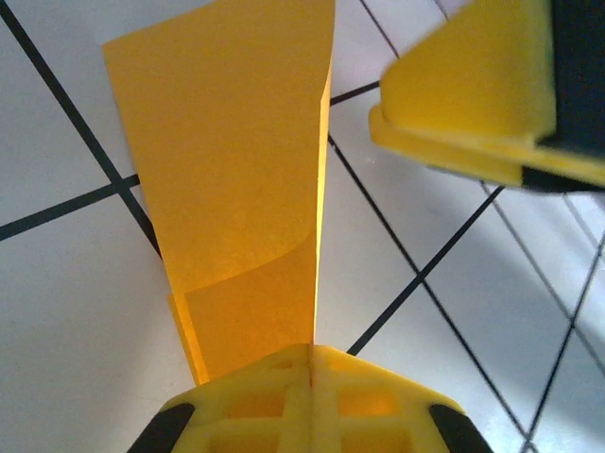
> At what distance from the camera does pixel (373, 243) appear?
Close to 0.179 m.
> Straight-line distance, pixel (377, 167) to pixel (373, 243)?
They're about 0.044 m apart.
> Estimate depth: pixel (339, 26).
0.224 m, roughly.
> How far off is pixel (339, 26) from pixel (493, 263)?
Somewhere around 0.171 m.
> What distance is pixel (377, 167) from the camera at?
0.199 m.
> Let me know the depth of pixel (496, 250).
0.231 m or so.
